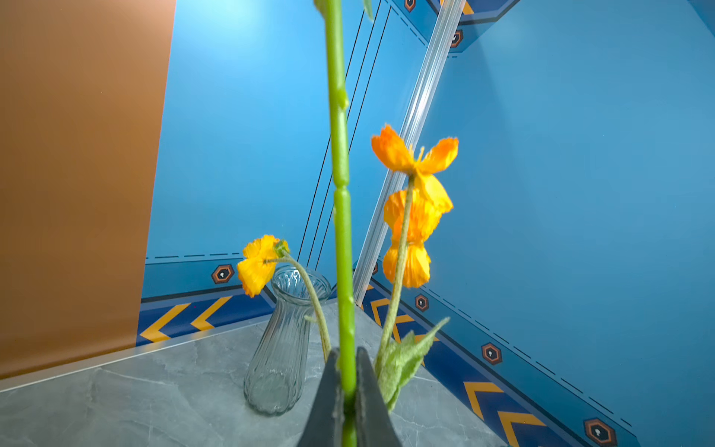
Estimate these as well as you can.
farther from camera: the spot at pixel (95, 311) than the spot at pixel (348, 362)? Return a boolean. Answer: True
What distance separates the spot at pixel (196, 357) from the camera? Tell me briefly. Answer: Estimated at 468 mm.
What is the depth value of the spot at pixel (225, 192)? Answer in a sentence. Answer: It's about 485 mm away.
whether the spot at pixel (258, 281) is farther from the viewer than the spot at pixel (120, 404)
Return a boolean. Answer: False
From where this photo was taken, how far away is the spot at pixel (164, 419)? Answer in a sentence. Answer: It's roughly 364 mm from the lens.
